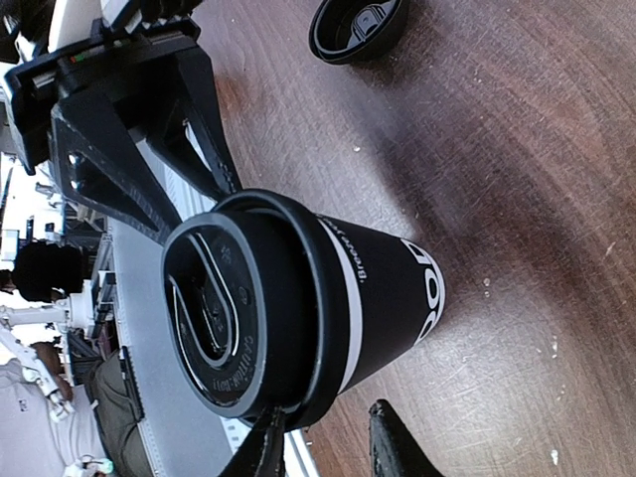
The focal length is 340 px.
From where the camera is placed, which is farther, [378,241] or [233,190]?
[233,190]

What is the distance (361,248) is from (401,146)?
4.49 inches

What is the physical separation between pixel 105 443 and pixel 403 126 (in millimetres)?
1027

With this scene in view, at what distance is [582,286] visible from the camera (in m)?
0.124

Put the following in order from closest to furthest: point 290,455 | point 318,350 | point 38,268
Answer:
1. point 318,350
2. point 290,455
3. point 38,268

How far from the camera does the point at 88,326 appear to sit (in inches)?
32.88

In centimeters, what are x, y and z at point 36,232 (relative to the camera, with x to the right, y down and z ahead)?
(-299.5, -4.2, 263.7)

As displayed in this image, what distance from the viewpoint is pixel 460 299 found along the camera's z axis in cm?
16.8

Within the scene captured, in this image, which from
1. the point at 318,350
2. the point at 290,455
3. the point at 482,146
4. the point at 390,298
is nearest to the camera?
the point at 318,350

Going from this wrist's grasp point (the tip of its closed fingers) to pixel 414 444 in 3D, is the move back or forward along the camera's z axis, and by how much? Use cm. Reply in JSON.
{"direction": "back", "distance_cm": 2.6}

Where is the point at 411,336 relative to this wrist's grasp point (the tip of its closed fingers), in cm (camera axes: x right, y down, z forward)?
(3.5, -1.3, 4.0)

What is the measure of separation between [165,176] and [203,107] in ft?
1.215

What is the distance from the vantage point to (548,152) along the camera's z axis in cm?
13.8

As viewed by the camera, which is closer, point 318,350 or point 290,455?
point 318,350

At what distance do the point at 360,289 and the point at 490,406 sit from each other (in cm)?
12.1

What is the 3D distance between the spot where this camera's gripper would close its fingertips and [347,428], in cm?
14.6

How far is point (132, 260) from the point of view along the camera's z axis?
576 millimetres

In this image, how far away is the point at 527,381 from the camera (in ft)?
0.451

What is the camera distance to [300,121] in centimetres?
26.5

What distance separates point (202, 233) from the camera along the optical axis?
0.106 meters

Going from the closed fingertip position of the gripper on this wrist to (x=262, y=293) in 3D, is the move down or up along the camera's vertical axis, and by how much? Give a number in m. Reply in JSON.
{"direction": "up", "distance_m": 0.040}

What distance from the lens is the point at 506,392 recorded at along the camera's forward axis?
0.473ft

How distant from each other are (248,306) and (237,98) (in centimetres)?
30.7

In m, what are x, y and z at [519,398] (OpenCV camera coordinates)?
(0.100, 0.083, 0.139)

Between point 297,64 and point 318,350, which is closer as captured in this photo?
point 318,350

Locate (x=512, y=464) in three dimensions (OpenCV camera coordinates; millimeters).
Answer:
(103, 124, 134)

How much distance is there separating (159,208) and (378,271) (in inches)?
3.32
